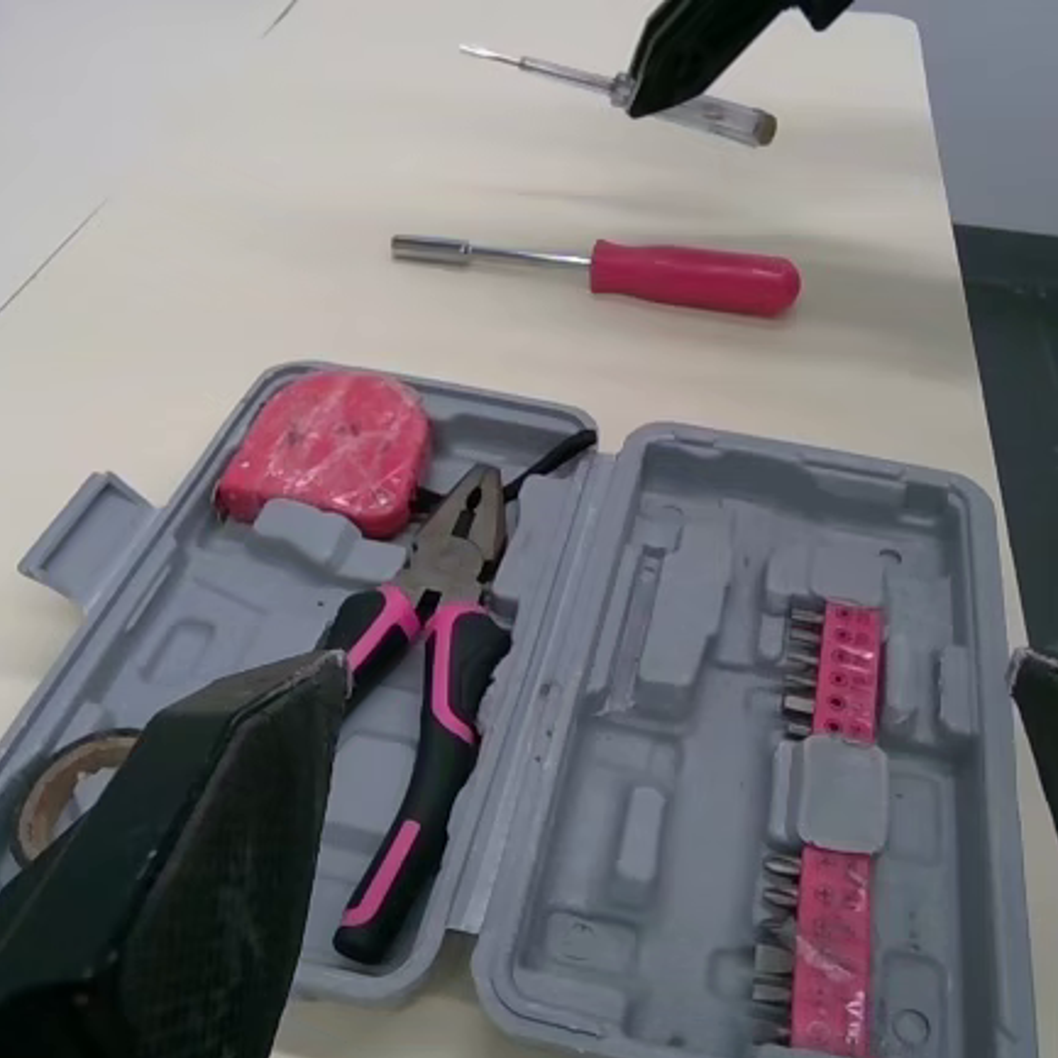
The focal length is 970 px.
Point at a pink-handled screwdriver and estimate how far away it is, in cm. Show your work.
Position in the image: (702, 279)
Endpoints: (391, 249), (799, 289)
Span in the image = √((799 − 391)² + (289 − 249)²) = 410 px
Physical span ≈ 17.5 cm
Depth = focal length × physical span ÷ span in the image = 970 × 17.5 ÷ 410 = 41.4 cm
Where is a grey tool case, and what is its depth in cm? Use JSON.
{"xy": [631, 795], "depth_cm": 24.1}
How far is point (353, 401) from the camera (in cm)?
31.1
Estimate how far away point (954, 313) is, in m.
0.411
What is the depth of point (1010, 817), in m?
0.231
